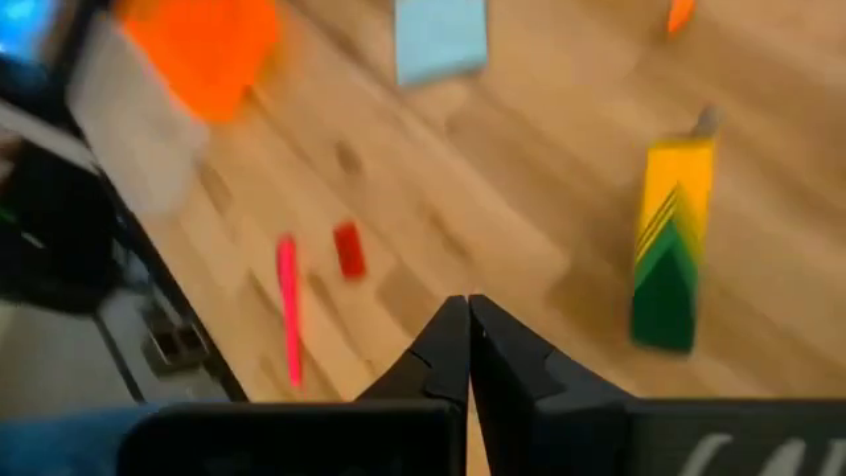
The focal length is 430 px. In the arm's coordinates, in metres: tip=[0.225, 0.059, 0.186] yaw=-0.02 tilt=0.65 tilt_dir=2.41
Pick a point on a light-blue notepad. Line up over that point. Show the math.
Light-blue notepad: pixel (442, 31)
Spot straight below the gripper: (597, 278)
Offset right in the picture ~ -0.109 m
Offset up in the picture ~ 0.192 m
Picture right, in the arm's axes = (cos(yaw), sin(yaw)) = (cos(-0.02), sin(-0.02)) = (1.000, -0.020)
Picture up, in the arm's axes = (-sin(yaw), cos(yaw)) = (0.020, 1.000)
Move = offset right * picture right + offset up * picture up = -0.109 * (1.000, -0.020) + 0.192 * (0.020, 1.000) = (-0.105, 0.194) m
New position = tip + move = (0.225, 0.059) + (-0.105, 0.194) = (0.120, 0.253) m
Length of the move = sqrt((-0.105)**2 + 0.194**2) = 0.221 m
Lined up before moving (within 0.02 m)? 0.221 >= 0.02, so no
